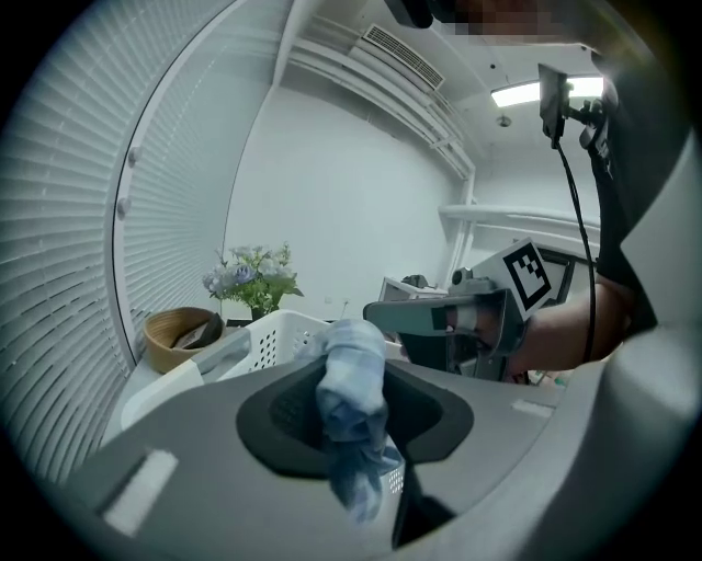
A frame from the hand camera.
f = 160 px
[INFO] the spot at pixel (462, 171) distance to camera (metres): 2.15
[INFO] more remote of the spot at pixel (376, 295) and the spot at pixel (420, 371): spot at pixel (376, 295)
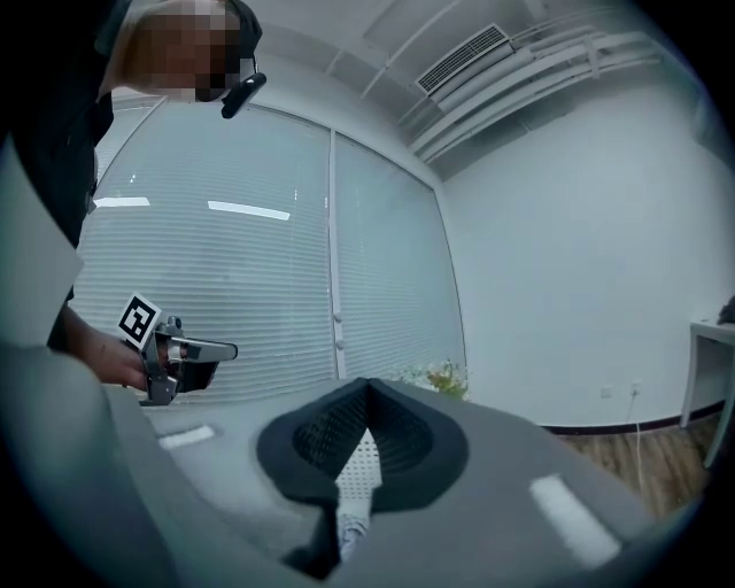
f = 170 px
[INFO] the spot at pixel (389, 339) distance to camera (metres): 0.85
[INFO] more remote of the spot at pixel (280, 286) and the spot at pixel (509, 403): spot at pixel (509, 403)
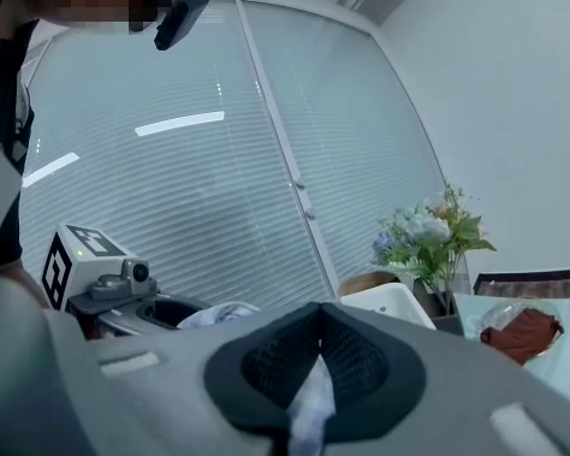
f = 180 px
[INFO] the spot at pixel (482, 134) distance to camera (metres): 0.70
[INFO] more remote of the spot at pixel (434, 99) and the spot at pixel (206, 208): spot at pixel (434, 99)
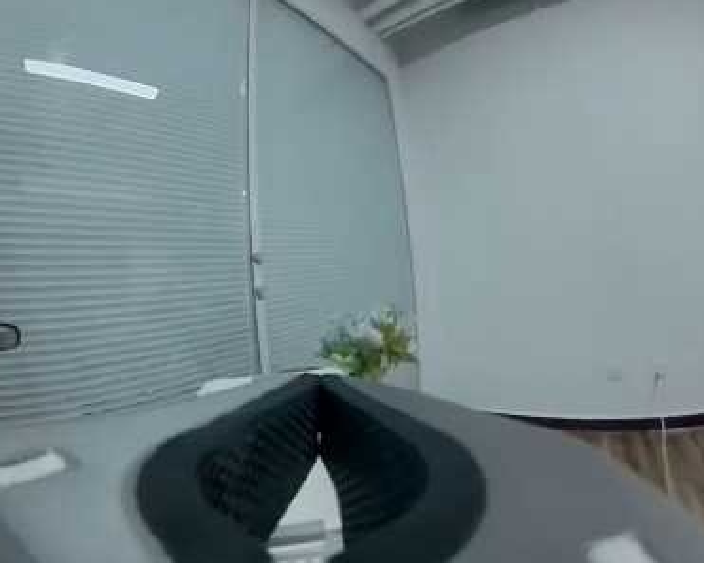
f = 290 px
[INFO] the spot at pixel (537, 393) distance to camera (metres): 1.60
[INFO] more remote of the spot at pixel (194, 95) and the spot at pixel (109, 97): spot at pixel (194, 95)
